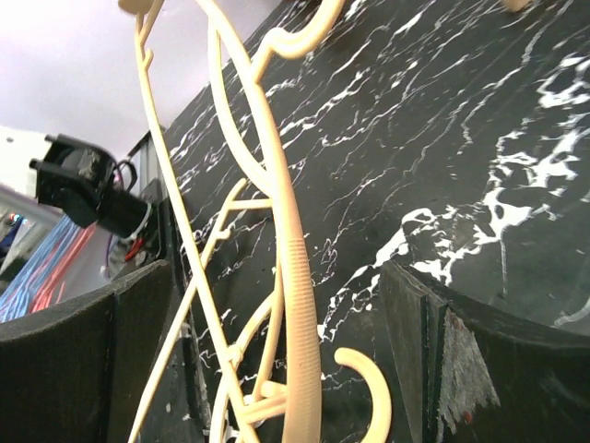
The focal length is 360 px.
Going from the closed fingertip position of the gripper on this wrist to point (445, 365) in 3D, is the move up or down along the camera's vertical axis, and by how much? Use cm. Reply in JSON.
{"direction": "down", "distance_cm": 1.8}

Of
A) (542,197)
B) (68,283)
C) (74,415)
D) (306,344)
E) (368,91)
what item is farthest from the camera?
(68,283)

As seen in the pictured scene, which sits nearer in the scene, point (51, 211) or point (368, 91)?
point (368, 91)

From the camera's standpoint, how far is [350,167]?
1.003 feet

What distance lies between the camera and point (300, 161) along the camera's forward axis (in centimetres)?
35.7

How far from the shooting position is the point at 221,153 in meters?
0.48

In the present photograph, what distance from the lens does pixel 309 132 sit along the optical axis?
0.37m

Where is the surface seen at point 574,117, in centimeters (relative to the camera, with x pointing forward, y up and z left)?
(20.5, 6.1, -16.0)

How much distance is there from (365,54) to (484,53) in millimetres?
138

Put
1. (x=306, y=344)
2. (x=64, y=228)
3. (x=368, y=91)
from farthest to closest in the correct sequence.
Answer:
(x=64, y=228)
(x=368, y=91)
(x=306, y=344)

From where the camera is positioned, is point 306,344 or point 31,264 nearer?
point 306,344

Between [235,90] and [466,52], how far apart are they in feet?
1.22

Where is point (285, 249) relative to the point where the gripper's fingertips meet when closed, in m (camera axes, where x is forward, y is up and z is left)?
(0.011, 0.006, -0.003)

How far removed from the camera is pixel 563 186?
190mm

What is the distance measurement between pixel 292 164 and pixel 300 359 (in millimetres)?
242

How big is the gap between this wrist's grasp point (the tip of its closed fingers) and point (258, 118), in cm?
7.6

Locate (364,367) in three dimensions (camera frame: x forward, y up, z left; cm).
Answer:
(20.4, -8.0, -3.9)

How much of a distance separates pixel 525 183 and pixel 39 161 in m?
0.46

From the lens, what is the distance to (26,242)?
0.89m

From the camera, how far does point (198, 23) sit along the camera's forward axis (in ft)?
2.16

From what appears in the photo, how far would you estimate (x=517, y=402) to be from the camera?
0.06m

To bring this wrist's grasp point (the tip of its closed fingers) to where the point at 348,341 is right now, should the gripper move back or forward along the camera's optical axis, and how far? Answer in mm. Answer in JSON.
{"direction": "forward", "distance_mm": 76}

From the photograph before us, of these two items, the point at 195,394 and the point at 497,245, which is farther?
the point at 195,394

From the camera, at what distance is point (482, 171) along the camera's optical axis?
0.23 metres

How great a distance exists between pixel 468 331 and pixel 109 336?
0.09m

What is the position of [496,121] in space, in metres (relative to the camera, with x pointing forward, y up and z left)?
(0.237, 0.068, -0.133)
